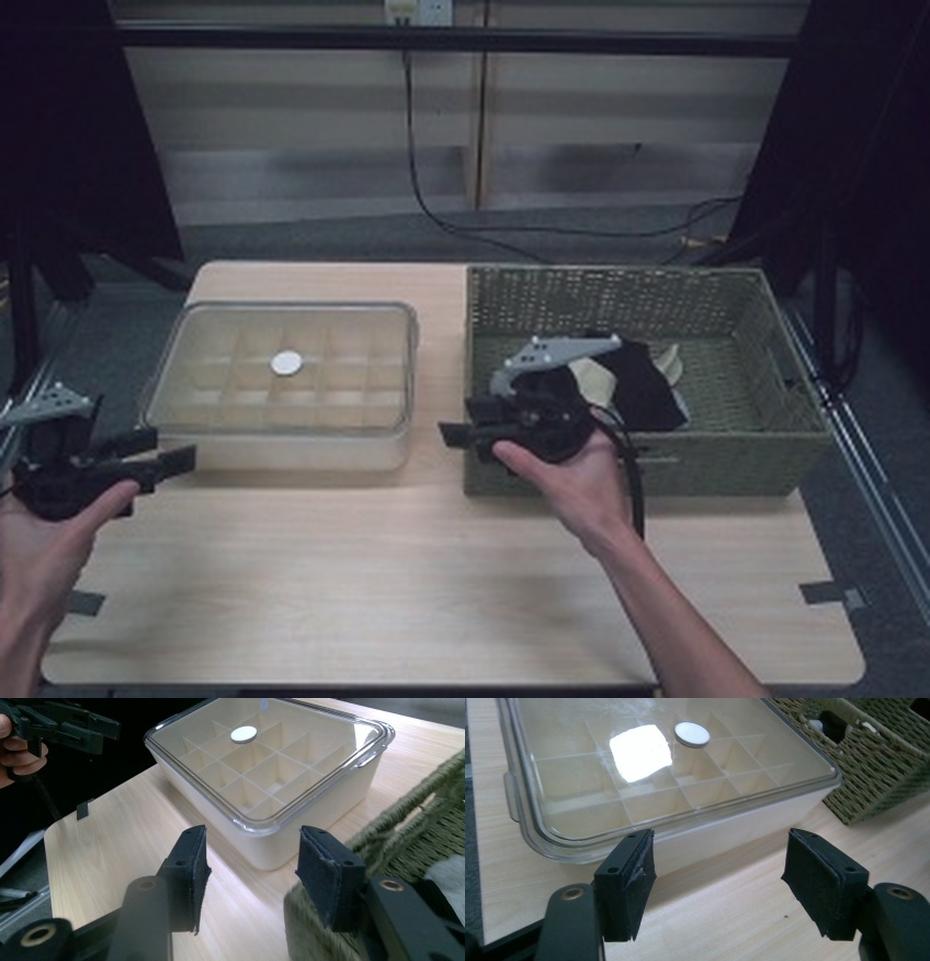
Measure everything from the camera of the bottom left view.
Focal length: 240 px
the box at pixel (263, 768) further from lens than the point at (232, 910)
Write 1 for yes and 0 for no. 1
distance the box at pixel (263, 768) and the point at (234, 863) 13.7 centimetres
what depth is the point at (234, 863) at 28.3 centimetres
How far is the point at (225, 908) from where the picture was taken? 25.0 centimetres
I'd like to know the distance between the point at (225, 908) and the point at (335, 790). 16.3 centimetres
